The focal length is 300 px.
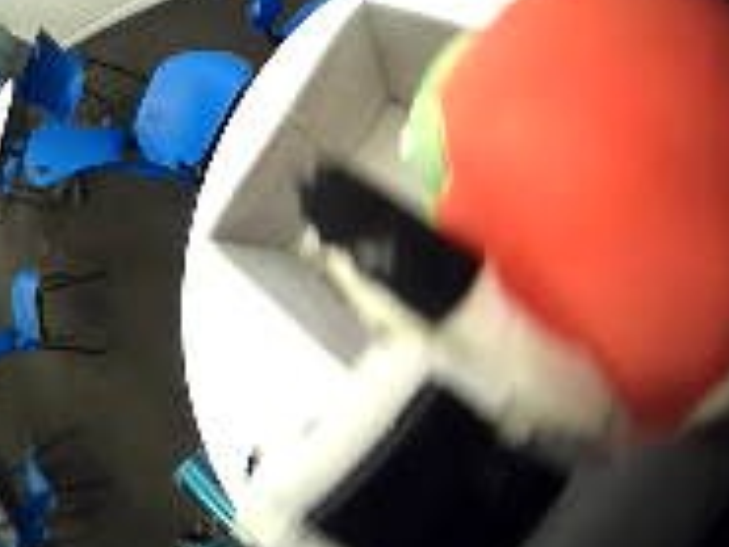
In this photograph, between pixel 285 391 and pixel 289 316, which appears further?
pixel 285 391

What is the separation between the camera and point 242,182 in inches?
7.49

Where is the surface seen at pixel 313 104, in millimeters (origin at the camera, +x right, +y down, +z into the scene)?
(-33, -130, 203)

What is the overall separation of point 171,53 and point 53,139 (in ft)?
5.389

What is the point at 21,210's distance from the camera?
5.597ft

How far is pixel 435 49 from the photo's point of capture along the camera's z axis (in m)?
0.198

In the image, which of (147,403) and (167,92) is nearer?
(167,92)

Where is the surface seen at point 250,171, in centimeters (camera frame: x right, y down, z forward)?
(-7.8, -7.2, 18.9)

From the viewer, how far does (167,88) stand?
746 millimetres

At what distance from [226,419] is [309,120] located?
0.398m

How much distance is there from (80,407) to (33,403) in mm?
1082

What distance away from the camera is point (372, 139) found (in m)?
0.322

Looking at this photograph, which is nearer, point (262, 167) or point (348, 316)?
point (262, 167)

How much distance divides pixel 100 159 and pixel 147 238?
3.857ft

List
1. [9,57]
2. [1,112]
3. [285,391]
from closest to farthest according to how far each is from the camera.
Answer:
[285,391] < [1,112] < [9,57]

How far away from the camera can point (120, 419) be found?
55.34 inches

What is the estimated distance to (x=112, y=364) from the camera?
55.89 inches

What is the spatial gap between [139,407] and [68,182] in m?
1.975

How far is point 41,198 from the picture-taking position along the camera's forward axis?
1.578 m

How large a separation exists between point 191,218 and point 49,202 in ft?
6.059

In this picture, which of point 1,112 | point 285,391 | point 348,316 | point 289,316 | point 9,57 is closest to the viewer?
point 289,316

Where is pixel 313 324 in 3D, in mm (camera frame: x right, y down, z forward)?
(-33, 35, 199)

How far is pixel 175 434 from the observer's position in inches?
53.41
